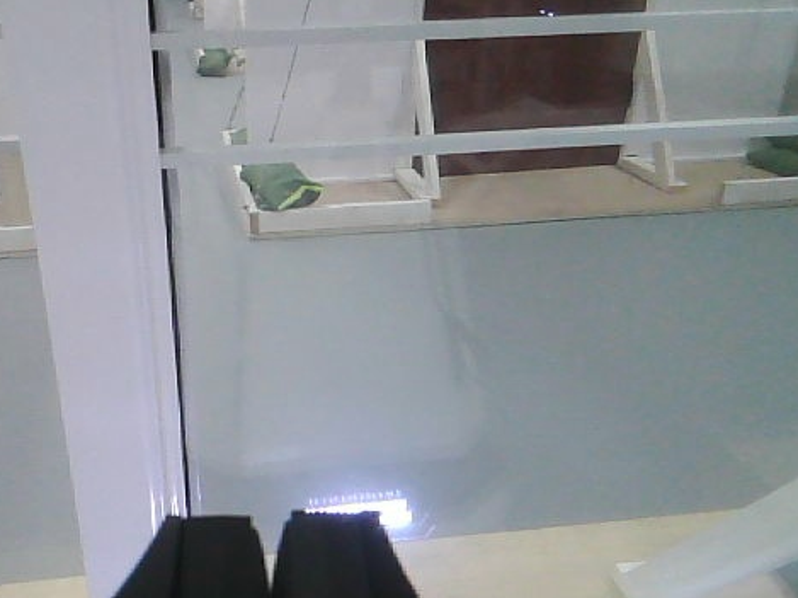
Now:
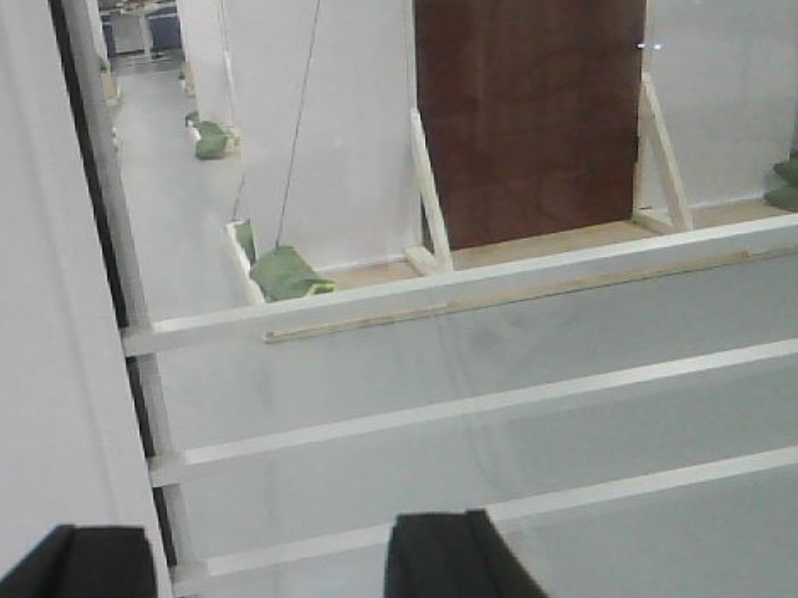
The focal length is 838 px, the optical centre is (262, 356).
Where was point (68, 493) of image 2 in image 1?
[86, 26]
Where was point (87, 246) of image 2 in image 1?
out of view
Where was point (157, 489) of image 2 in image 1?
[159, 51]
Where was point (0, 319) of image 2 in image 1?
out of view
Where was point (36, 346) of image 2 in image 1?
out of view
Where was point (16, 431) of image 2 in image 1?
out of view
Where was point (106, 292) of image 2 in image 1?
out of view
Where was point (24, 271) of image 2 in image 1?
out of view
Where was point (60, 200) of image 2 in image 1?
out of view
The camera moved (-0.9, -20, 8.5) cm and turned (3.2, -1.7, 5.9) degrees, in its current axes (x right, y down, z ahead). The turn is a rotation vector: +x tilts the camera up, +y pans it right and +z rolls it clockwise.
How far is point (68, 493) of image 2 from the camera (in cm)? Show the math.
In image 1: (86, 26)
Lens distortion: small
With the camera's turn undone = (86, 26) rotated by (-3.2, 1.7, -5.9) degrees = (85, 99)
Shift in y = 99 - 493 = -394 px
Pixels from centre = 99 - 356 = -257 px
Depth = (focal length × move down - pixels from centre × move ahead) / shift = (838 × (-20) - (-257) × 8.5) / (-394) = (-16760 - (-2184.5)) / (-394) = -14575.5 / (-394) = 37.0 cm
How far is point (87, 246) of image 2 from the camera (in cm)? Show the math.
In image 1: out of view, so can't triangulate
Estimated depth ≈ 34.2 cm
